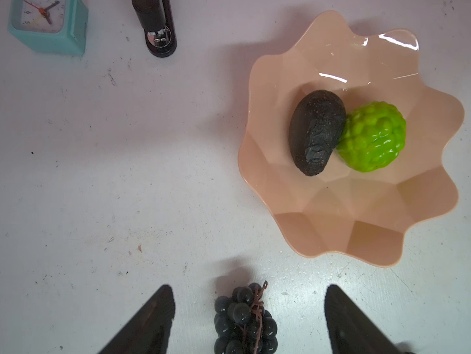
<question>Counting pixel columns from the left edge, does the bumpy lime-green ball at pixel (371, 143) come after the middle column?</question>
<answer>Yes.</answer>
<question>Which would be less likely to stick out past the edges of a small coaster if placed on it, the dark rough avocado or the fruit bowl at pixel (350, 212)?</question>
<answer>The dark rough avocado.</answer>
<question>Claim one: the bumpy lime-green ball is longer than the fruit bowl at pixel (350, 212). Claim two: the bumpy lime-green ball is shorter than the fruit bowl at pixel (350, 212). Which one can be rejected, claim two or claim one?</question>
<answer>Claim one.</answer>
